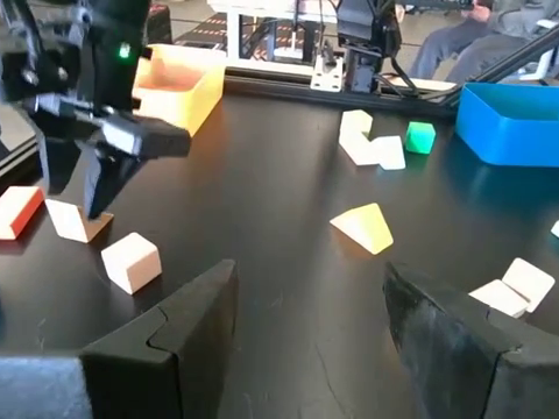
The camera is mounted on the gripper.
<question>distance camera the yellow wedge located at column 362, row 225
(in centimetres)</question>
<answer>around 34.5 cm</answer>
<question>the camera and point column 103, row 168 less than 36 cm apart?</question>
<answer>yes</answer>
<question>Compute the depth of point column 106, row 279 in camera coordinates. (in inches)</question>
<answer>around 11.9 in</answer>
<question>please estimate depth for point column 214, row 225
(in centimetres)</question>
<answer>around 36.4 cm</answer>
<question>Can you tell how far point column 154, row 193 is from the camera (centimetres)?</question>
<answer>around 39.8 cm</answer>
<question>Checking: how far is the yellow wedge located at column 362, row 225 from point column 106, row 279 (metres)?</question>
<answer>around 0.224 m</answer>
